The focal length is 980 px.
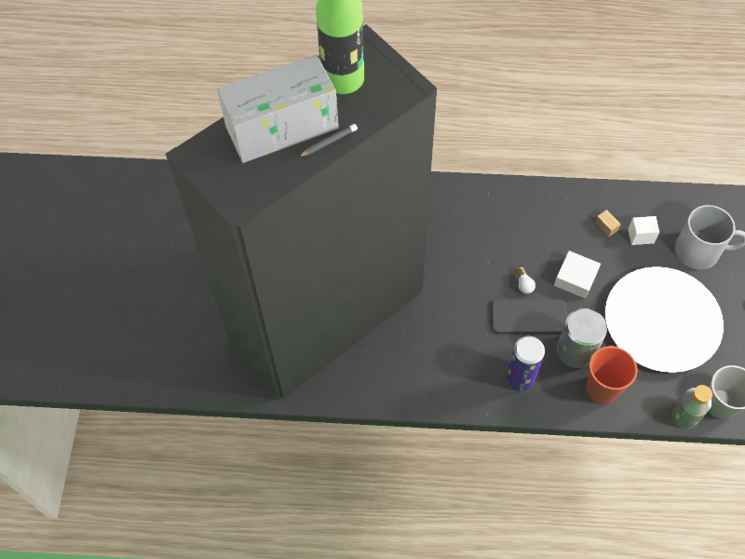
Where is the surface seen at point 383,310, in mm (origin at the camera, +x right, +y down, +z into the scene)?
(20, 58, 1830)

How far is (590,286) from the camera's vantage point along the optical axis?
188.0 centimetres

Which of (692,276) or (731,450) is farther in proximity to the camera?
(731,450)

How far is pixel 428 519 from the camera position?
256.5 cm

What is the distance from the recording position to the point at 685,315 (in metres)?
1.869

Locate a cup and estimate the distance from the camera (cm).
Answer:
[610,374], 180.1 cm

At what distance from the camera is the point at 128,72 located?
3.276 meters

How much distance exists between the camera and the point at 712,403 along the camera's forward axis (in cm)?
174.0

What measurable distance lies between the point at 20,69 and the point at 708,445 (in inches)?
97.06

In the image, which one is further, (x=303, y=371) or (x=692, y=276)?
(x=692, y=276)

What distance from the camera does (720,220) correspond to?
74.53 inches

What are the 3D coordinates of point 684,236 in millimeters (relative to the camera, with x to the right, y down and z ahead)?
(598, -83, 1883)

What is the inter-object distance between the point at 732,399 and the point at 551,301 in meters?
0.370

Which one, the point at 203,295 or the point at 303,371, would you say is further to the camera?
the point at 203,295

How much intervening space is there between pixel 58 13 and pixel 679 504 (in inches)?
100.83

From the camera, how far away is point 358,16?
1.246 metres

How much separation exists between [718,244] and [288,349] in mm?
829

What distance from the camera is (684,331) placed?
1.854 metres
